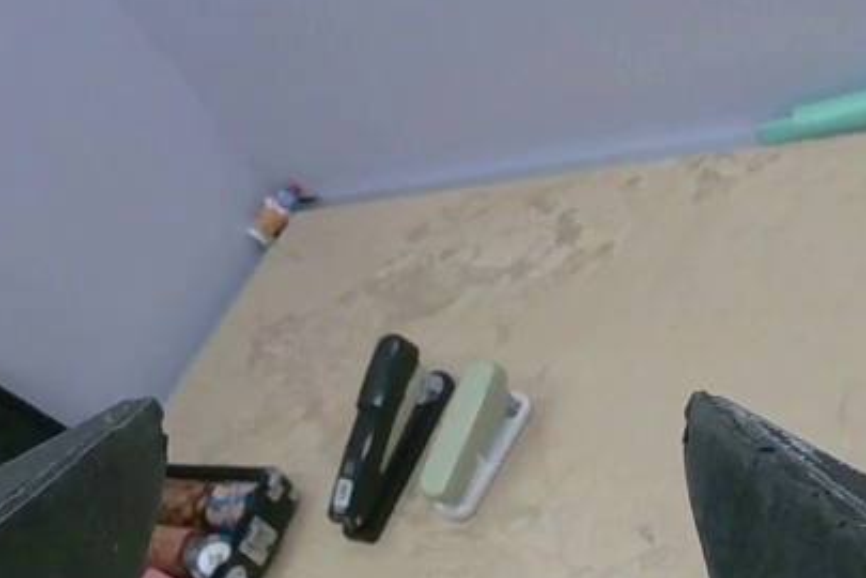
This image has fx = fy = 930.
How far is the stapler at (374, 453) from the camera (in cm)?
70.0
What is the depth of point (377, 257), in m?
0.937
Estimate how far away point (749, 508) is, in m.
0.118
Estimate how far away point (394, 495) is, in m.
0.687
